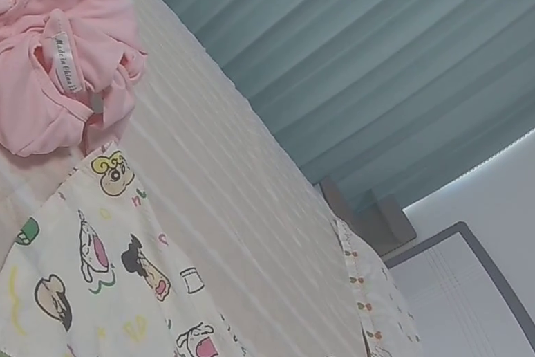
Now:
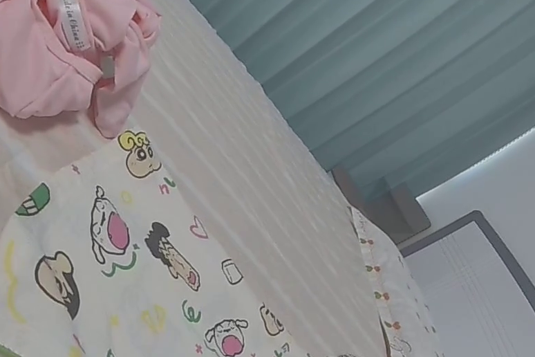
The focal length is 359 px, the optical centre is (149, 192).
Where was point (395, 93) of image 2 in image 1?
[382, 107]
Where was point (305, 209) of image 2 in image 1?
[289, 224]
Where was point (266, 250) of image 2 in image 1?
[245, 266]
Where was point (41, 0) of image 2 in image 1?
[37, 50]
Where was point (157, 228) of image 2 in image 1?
[134, 245]
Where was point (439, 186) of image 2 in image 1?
[426, 197]
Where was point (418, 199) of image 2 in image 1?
[405, 211]
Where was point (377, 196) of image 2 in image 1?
[364, 207]
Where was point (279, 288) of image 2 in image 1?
[257, 301]
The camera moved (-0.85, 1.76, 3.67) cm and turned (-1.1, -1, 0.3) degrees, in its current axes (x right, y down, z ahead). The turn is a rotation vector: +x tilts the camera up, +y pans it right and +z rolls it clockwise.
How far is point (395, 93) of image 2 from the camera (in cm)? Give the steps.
In image 1: (382, 107)
Lens distortion: too large to triangulate
Depth by eye ≈ 129.0 cm
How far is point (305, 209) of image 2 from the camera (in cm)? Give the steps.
In image 1: (289, 224)
Lens distortion: too large to triangulate
Depth by eye ≈ 72.1 cm
